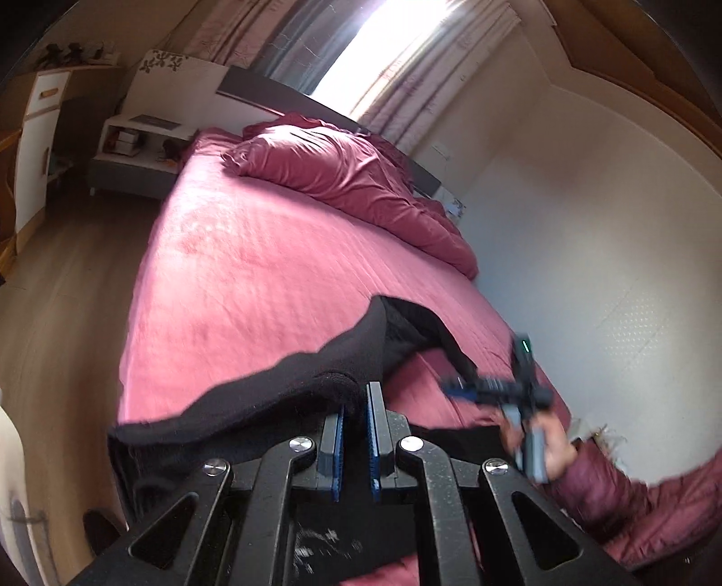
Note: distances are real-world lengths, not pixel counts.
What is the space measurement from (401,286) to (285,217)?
42.7 cm

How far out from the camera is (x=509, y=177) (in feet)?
6.93

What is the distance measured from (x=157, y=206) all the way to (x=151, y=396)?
139.5 cm

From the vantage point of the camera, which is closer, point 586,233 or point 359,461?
point 359,461

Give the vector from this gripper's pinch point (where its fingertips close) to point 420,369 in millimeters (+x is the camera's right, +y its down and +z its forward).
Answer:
(144, 87, 456)

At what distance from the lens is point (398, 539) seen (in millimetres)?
258

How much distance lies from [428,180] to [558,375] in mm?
1892

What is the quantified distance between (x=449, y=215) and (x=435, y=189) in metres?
0.35

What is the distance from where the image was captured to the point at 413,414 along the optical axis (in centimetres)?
47.1

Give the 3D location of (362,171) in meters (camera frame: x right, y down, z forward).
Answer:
(0.037, -0.665, 1.166)

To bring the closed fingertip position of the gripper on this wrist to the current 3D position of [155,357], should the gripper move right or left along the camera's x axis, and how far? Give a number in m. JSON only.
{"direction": "left", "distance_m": 0.256}

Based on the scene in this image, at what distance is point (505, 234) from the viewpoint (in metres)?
2.14

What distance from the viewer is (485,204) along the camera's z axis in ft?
7.65

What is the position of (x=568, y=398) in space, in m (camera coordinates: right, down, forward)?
(1.574, 0.618, 1.520)

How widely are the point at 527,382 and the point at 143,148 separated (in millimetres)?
1857

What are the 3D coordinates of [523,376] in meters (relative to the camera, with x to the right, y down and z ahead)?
(0.253, 0.094, 0.353)

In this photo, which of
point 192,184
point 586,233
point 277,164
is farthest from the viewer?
point 586,233

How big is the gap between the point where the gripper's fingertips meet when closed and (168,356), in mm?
296

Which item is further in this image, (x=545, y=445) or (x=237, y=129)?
(x=237, y=129)

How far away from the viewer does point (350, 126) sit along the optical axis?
1539mm

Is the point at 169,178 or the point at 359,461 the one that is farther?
the point at 169,178

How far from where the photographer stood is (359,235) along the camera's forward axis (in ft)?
3.38

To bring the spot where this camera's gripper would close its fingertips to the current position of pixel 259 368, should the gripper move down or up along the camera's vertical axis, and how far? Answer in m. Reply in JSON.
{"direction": "down", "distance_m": 0.042}

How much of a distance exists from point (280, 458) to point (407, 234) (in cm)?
139.4

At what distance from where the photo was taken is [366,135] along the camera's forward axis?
5.129ft

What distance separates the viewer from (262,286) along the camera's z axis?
19.82 inches

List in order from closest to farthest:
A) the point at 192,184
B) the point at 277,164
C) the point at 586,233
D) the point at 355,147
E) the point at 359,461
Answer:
the point at 359,461
the point at 192,184
the point at 277,164
the point at 355,147
the point at 586,233
